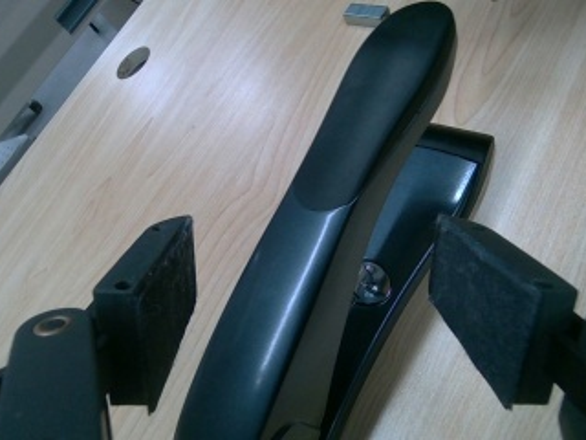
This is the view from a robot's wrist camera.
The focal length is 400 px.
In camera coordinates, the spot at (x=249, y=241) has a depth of 26.6cm.
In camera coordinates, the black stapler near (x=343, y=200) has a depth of 13.8cm.
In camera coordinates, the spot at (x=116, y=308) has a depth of 6.7cm.
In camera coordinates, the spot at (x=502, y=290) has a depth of 7.5cm.
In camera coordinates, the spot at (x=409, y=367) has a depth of 19.4cm.
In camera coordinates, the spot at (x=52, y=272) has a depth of 33.9cm.
